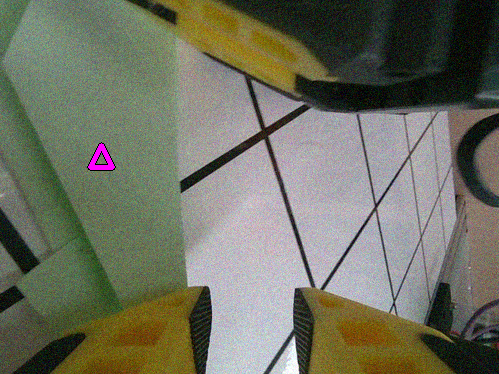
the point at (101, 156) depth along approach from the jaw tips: 0.6 in
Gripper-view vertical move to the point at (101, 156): up
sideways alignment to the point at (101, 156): left 1.7 in
